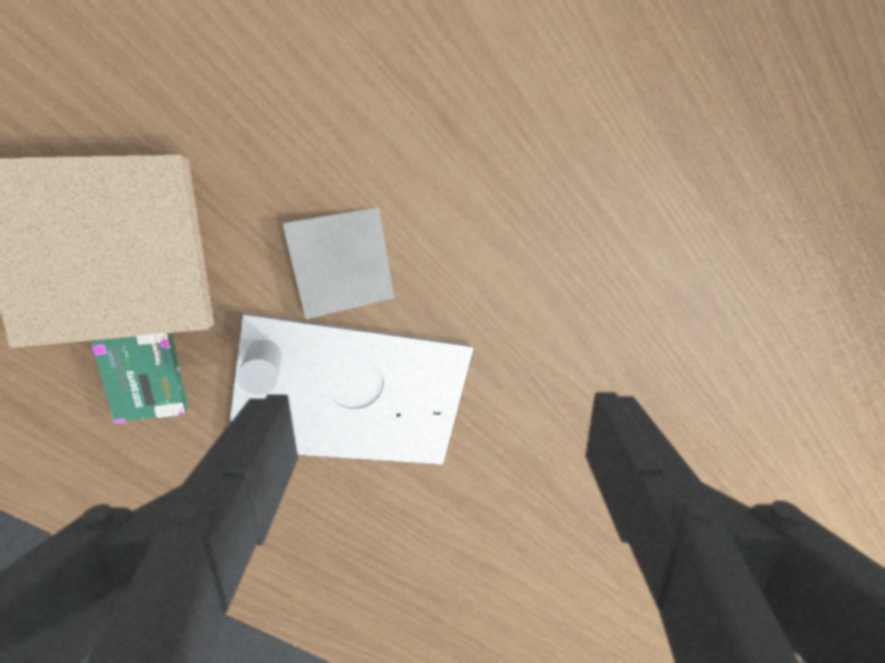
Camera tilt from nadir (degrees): 23
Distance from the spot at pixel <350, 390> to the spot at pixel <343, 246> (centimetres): 12.7
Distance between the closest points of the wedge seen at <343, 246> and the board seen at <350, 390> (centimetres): 0.5
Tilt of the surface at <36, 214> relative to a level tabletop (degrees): 8
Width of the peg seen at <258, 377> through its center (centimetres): 2.8
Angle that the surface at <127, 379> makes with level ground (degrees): 0
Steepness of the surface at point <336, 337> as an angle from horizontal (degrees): 0
